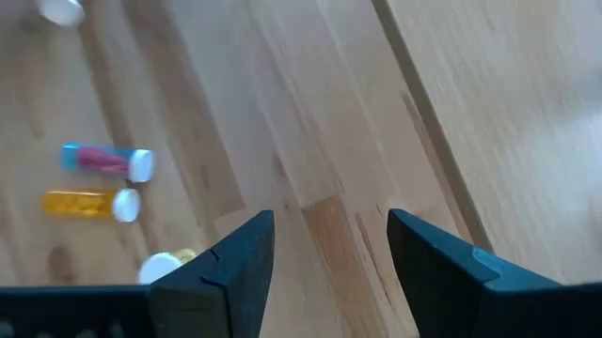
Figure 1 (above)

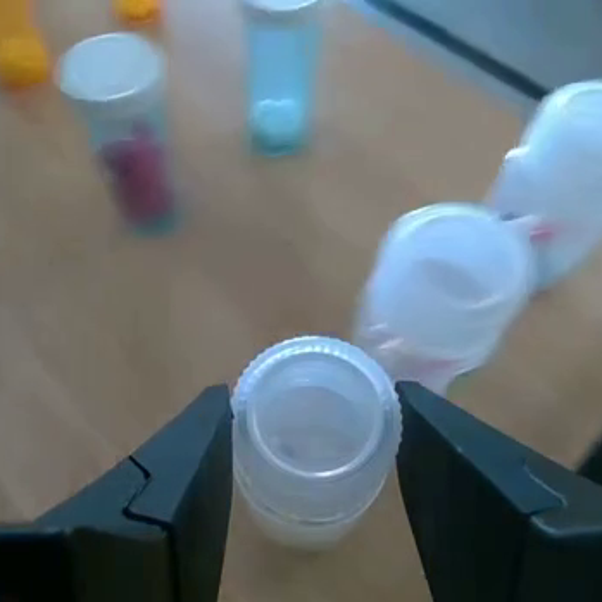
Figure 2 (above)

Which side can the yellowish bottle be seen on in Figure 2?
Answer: left
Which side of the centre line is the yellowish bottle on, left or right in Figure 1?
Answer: left
